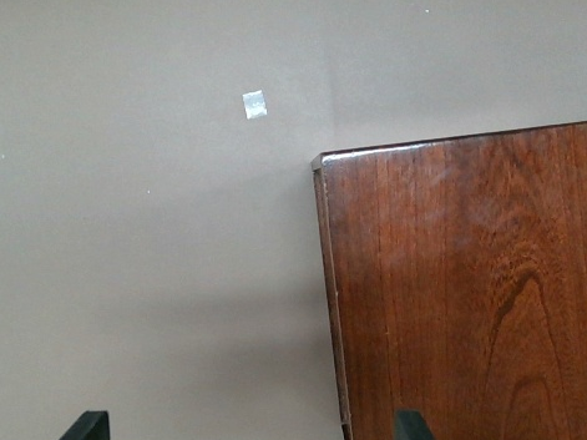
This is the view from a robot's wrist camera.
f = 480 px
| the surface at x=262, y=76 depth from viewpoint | 0.575 m. |
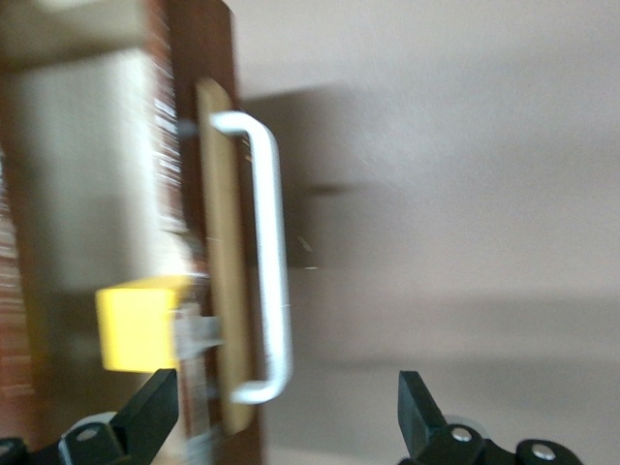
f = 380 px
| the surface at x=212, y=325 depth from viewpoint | 0.197 m. |
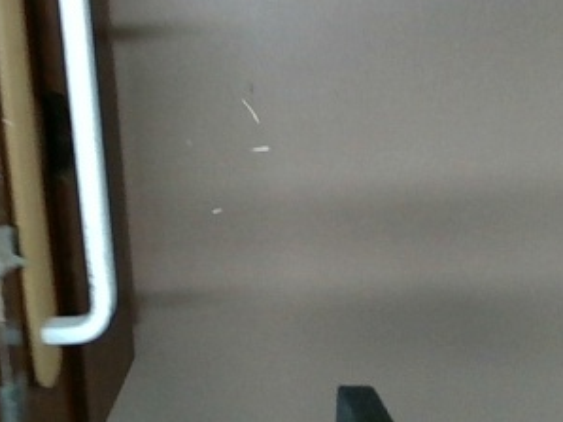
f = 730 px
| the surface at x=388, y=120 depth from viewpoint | 0.438 m. |
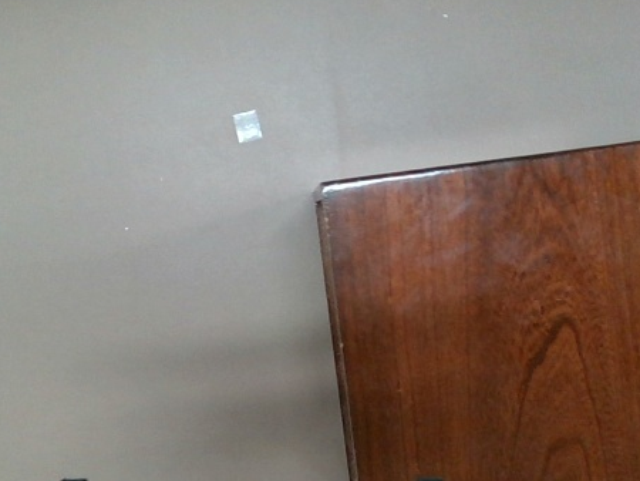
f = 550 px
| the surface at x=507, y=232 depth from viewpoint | 0.383 m. |
